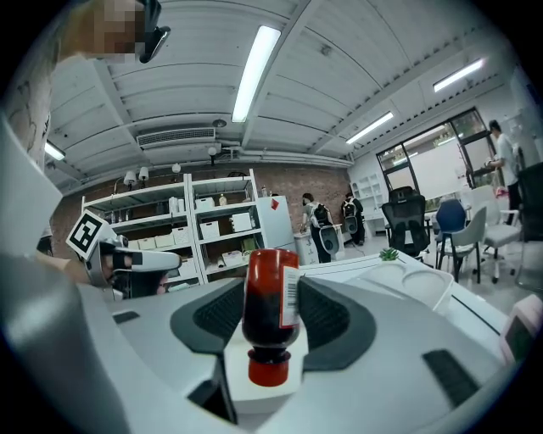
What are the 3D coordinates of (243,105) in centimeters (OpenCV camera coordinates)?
(-34.5, -131.8, 124.4)

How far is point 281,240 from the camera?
2053 mm

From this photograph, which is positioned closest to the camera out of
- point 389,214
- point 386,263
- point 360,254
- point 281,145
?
point 386,263

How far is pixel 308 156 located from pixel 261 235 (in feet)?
7.242

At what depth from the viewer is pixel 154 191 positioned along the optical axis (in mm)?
1453

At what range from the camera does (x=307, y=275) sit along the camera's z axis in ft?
1.765

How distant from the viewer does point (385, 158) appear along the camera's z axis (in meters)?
2.928

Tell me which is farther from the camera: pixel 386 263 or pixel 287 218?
pixel 287 218

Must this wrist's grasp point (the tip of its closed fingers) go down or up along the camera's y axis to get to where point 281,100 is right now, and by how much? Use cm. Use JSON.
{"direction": "up", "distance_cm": 184.9}

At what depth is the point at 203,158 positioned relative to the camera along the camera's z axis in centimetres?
218.9

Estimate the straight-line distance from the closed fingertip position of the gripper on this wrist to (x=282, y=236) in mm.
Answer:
1989

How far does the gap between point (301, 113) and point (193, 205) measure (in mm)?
2386

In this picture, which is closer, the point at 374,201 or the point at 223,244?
the point at 223,244

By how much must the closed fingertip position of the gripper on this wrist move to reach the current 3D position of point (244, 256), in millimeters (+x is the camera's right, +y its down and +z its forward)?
(-388, 549, 1697)

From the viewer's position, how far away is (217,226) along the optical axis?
1680 millimetres

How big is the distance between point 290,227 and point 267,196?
69.6 cm

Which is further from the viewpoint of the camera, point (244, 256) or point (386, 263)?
point (244, 256)

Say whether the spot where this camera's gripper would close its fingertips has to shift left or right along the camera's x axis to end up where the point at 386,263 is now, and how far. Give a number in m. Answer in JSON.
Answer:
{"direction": "right", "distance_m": 0.316}

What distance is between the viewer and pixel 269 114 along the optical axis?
186.7 centimetres

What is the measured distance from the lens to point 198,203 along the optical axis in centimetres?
166.0

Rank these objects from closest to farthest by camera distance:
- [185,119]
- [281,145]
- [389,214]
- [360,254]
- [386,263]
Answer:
[386,263]
[389,214]
[185,119]
[360,254]
[281,145]

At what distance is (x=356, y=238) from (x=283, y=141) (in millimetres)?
3123

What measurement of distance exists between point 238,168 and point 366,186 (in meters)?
3.631

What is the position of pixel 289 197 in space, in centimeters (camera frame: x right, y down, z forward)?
(41.7, -42.6, 295.2)

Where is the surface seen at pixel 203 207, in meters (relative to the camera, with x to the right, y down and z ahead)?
(-0.961, -0.113, 1.672)

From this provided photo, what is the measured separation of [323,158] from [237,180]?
2427 millimetres

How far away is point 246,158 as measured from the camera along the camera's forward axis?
7.985 feet
